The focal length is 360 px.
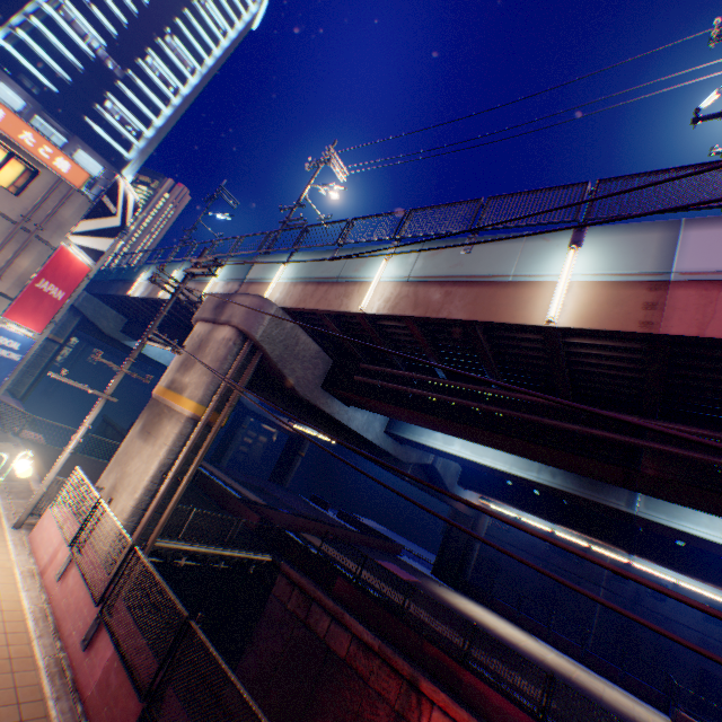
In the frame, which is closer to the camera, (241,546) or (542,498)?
(241,546)

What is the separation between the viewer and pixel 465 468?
2680 cm

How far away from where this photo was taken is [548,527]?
89.7 ft

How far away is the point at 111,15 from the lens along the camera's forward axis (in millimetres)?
39094

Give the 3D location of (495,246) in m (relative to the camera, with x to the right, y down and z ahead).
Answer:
(3.34, -2.83, 8.94)

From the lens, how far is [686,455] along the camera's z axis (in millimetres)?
7551

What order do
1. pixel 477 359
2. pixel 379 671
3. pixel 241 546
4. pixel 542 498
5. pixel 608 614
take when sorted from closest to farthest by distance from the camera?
1. pixel 477 359
2. pixel 379 671
3. pixel 241 546
4. pixel 542 498
5. pixel 608 614

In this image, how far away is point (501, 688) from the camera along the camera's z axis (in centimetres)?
1143

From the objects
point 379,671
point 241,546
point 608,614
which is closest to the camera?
point 379,671

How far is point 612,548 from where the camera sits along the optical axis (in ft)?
80.2

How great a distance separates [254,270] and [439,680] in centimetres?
1679

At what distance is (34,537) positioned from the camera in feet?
31.8

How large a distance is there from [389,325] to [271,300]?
14.6ft

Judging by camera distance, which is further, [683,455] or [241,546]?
[241,546]

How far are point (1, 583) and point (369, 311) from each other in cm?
1041

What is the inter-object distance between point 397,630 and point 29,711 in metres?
11.5

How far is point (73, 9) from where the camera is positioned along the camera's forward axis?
121 feet

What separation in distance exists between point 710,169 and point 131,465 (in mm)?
14620

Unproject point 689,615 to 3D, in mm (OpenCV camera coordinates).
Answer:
(28737, 22231, 31547)

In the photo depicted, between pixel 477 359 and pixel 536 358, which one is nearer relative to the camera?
pixel 536 358

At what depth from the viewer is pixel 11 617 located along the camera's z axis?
7.03 m

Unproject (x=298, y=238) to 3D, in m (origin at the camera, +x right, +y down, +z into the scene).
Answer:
(-2.52, -4.93, 14.55)

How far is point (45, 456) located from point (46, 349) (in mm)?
17275
